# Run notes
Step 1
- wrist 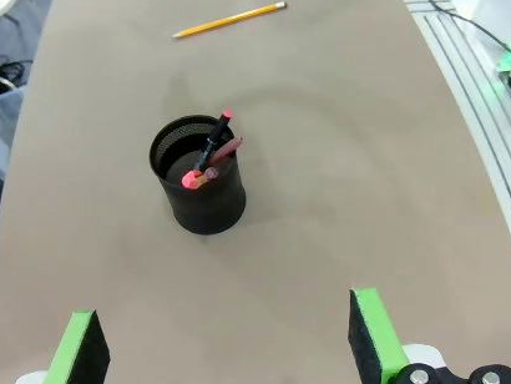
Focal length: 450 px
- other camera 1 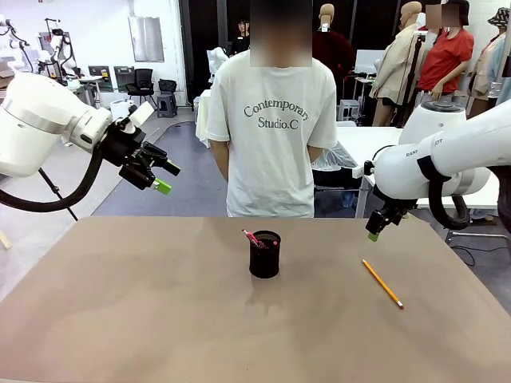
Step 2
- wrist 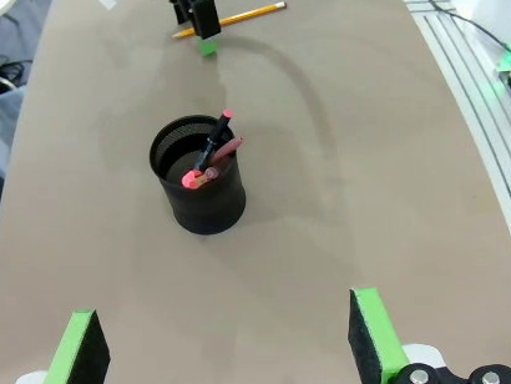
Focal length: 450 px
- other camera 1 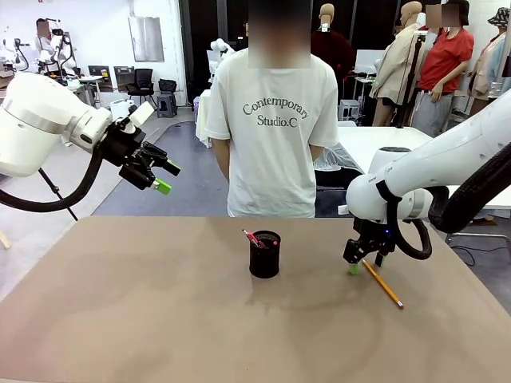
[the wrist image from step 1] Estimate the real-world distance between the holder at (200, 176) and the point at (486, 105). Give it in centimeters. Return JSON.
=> {"value_cm": 57.3}
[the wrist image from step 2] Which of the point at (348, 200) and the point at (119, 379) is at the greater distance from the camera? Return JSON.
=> {"value": "point at (348, 200)"}
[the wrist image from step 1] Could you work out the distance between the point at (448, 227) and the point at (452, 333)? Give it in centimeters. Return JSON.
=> {"value_cm": 11.6}
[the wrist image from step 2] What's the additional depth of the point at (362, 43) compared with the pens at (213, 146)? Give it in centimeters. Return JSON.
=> {"value_cm": 21.6}
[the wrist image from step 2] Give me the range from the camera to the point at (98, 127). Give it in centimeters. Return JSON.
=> {"value_cm": 56.7}
